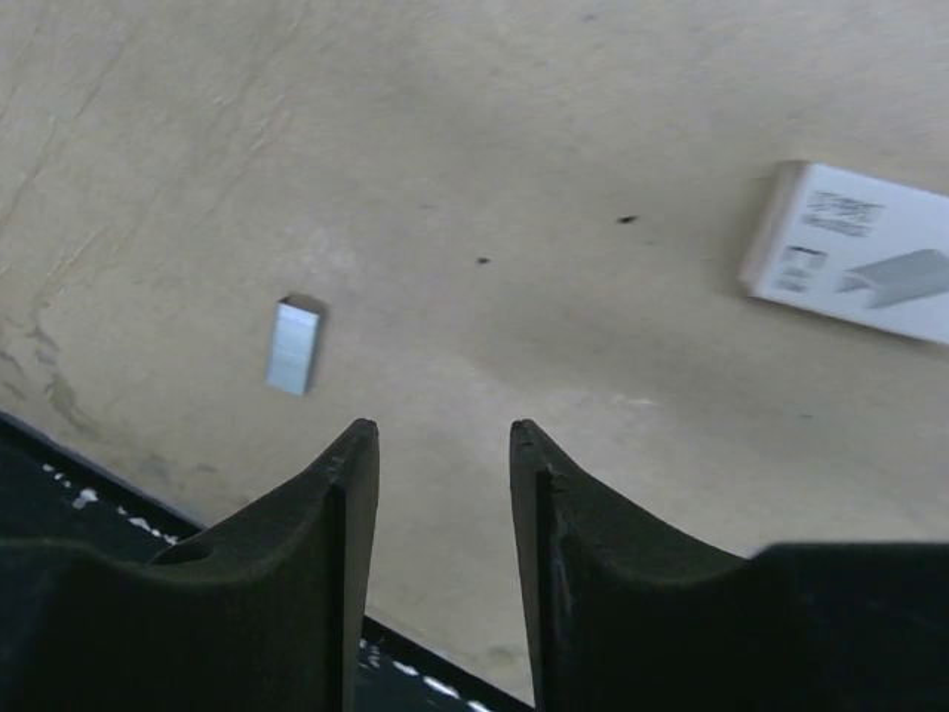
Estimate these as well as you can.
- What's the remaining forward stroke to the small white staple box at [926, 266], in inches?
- Approximately 0.8 in
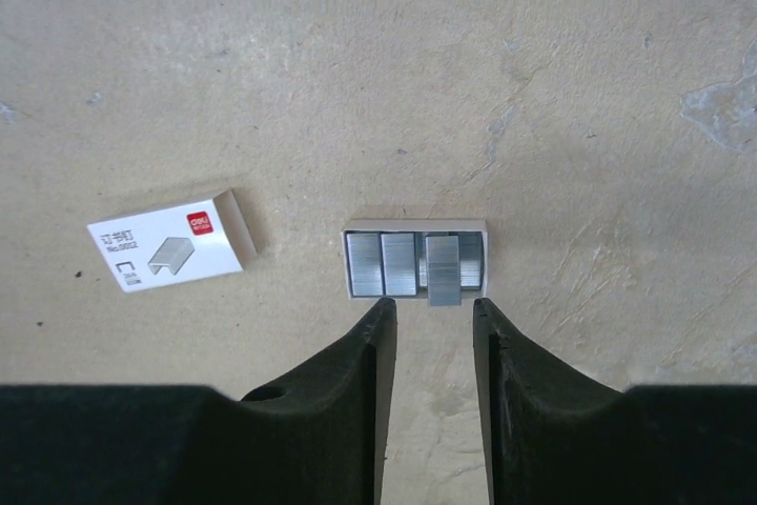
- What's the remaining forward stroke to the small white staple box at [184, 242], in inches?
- Approximately 1.3 in
